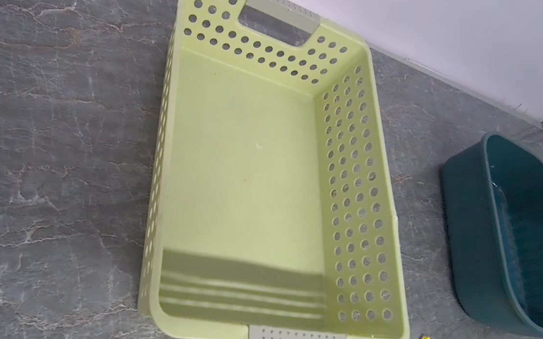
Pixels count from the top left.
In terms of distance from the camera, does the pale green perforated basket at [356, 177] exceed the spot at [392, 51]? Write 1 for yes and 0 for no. 0
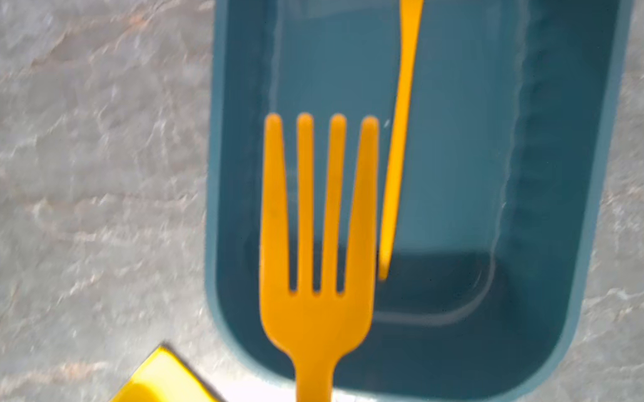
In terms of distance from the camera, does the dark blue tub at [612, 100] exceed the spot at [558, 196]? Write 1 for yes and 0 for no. 0
